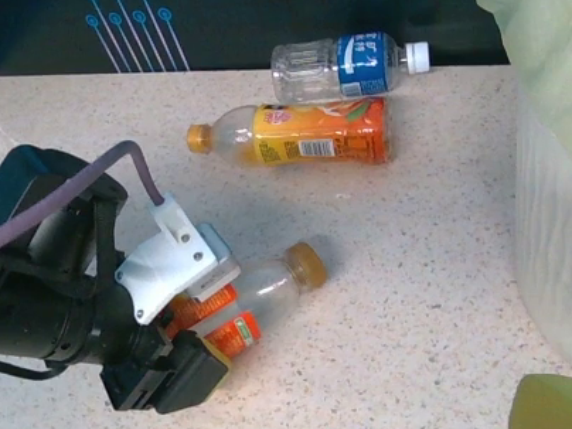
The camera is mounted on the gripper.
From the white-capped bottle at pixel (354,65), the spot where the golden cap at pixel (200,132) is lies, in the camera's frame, 15.6 cm to the left, 6.5 cm down and 2.3 cm forward.
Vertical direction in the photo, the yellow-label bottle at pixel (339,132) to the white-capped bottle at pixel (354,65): up.
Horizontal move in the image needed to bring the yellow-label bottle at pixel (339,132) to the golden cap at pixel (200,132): left.
